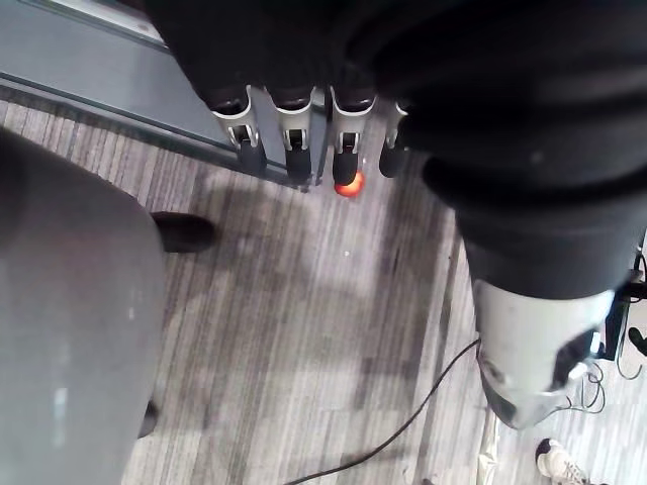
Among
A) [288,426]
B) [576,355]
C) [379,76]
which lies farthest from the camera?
[288,426]

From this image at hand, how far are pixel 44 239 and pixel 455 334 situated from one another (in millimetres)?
826

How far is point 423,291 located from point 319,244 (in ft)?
0.962

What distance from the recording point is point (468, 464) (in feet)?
2.763

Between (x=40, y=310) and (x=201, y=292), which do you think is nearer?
(x=40, y=310)

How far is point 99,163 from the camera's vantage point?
1.572 feet

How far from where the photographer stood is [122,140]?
0.490 metres

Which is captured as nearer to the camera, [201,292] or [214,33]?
[214,33]

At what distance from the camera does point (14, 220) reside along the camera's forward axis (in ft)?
0.451

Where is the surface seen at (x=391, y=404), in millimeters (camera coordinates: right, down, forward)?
(140, 366, 739)

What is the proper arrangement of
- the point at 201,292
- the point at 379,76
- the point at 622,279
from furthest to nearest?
1. the point at 201,292
2. the point at 622,279
3. the point at 379,76

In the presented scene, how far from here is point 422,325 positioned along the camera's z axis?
756mm

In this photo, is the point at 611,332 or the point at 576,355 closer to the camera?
the point at 576,355

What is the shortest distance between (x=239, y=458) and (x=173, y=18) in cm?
71.3

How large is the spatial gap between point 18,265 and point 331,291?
546 mm

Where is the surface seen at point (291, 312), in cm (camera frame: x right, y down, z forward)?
(-8.5, 12.4, 62.9)

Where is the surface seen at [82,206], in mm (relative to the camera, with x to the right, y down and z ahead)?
(-144, -26, 176)

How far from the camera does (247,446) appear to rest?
1.993 feet

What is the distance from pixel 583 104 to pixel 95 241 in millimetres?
222

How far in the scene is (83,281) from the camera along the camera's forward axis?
16.6 centimetres

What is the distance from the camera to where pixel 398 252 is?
0.716 metres

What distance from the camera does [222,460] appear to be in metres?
0.588

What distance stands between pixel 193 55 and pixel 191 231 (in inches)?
19.02
